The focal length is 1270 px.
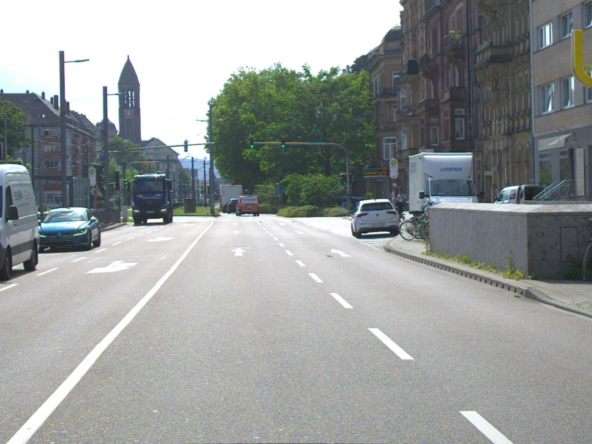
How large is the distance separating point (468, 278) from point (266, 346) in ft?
44.5

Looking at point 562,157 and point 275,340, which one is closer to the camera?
point 275,340

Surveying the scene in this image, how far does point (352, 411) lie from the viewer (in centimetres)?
934

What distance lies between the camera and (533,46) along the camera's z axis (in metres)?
71.7

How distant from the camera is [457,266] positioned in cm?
2900

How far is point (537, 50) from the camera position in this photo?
70.3 m

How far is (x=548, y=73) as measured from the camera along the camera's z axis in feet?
222

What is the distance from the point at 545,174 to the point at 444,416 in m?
61.4

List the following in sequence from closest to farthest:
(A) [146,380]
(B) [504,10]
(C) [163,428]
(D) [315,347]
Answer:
(C) [163,428], (A) [146,380], (D) [315,347], (B) [504,10]

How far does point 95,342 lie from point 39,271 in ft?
57.8

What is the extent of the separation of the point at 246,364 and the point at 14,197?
1870 centimetres

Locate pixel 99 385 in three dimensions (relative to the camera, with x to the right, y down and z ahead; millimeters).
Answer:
(-1653, 1365, 10632)

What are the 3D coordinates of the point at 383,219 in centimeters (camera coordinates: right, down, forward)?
(346, -7, 4987)

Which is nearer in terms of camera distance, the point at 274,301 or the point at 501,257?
the point at 274,301

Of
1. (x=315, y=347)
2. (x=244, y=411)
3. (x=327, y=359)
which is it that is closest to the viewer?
(x=244, y=411)

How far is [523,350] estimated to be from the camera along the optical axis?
13.4 metres

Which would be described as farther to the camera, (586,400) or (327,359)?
(327,359)

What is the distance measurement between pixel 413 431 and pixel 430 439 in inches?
10.7

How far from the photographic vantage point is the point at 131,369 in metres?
11.7

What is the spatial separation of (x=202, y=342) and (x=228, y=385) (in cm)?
351

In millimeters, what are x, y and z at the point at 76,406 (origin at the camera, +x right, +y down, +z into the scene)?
(-1662, 1384, 9564)

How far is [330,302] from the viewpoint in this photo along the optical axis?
19953mm

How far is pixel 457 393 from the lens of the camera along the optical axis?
1037 cm
